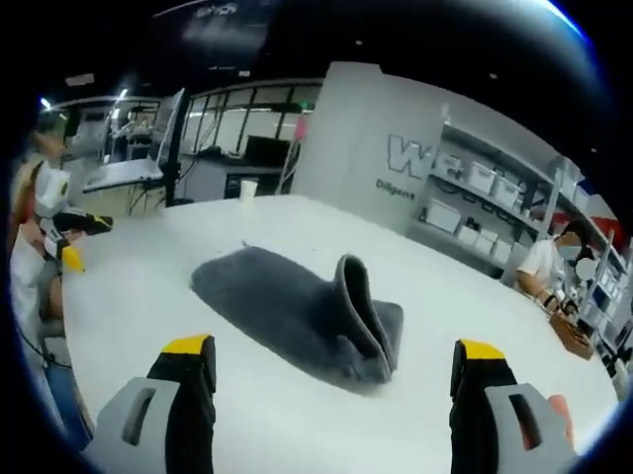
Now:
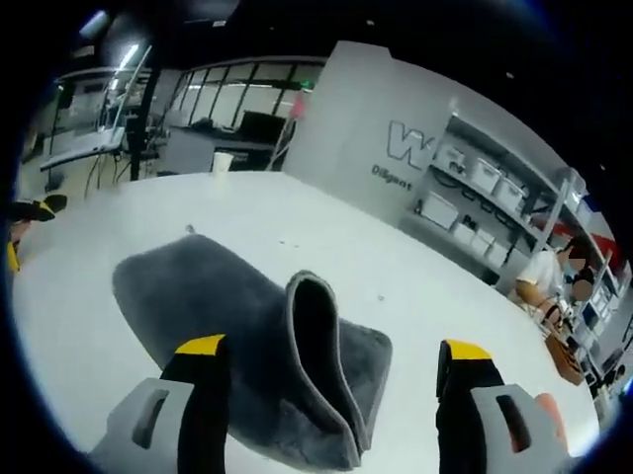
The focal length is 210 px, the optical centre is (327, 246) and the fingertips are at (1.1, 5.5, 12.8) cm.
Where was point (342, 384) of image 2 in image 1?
[378, 325]
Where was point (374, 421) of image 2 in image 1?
[397, 354]
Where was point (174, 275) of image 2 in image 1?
[247, 272]
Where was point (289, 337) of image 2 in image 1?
[343, 291]
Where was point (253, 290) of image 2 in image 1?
[306, 279]
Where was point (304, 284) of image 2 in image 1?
[350, 260]
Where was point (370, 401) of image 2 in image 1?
[392, 342]
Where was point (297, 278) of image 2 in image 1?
[345, 256]
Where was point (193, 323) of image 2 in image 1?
[269, 300]
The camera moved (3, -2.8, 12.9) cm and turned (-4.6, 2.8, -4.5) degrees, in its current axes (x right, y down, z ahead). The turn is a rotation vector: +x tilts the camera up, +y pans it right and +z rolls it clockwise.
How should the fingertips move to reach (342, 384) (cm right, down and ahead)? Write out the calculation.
Match in image 1: (378, 325)
Lens distortion: too large to triangulate
Depth by eye ≈ 13.6 cm
Right of the camera ≈ 1.2 cm
Down from the camera ≈ 10.7 cm
Offset = (right, down, depth) − fingertips = (1.2, 10.7, 13.6) − (1.1, 5.5, 12.8) = (0.1, 5.2, 0.8) cm
Between the fingers? no
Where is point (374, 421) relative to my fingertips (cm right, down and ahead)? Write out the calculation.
Match in image 1: (397, 354)
Lens distortion: too large to triangulate
Depth by eye ≈ 14.4 cm
Right of the camera ≈ 4.5 cm
Down from the camera ≈ 16.8 cm
Offset = (right, down, depth) − fingertips = (4.5, 16.8, 14.4) − (1.1, 5.5, 12.8) = (3.4, 11.3, 1.6) cm
Between the fingers? no
